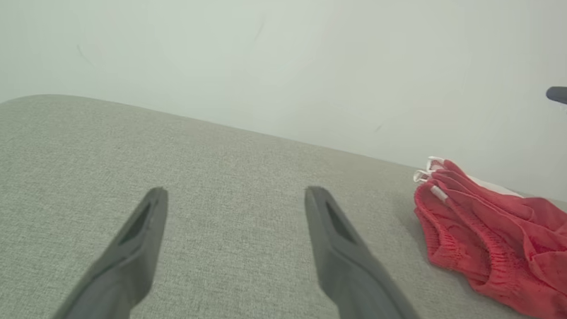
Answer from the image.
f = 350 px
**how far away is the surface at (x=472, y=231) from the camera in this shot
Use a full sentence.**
The surface at (x=472, y=231) lies at roughly 11.8 in from the camera.

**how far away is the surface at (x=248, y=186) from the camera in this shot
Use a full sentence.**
The surface at (x=248, y=186) lies at roughly 13.6 in from the camera.

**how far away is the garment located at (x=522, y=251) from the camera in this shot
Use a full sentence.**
The garment located at (x=522, y=251) lies at roughly 11.0 in from the camera.

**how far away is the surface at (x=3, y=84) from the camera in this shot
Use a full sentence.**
The surface at (x=3, y=84) lies at roughly 24.5 in from the camera.

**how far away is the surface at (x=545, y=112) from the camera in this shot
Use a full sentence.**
The surface at (x=545, y=112) lies at roughly 28.5 in from the camera.

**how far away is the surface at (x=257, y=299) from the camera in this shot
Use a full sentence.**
The surface at (x=257, y=299) lies at roughly 9.1 in from the camera.

